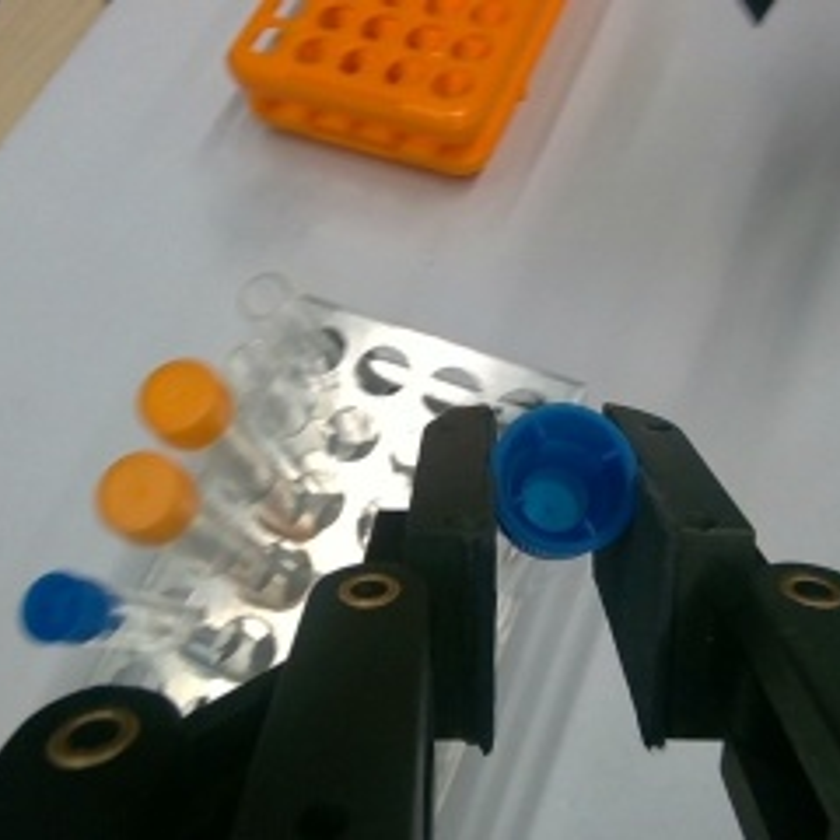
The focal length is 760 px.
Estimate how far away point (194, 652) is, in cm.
21.2
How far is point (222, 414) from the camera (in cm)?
18.7
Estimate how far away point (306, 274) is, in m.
0.35
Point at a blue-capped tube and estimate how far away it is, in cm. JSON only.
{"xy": [64, 610], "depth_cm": 16.9}
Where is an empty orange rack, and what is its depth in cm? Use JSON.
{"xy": [393, 64], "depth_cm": 33.2}
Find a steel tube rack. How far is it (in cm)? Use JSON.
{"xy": [435, 376], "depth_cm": 24.2}
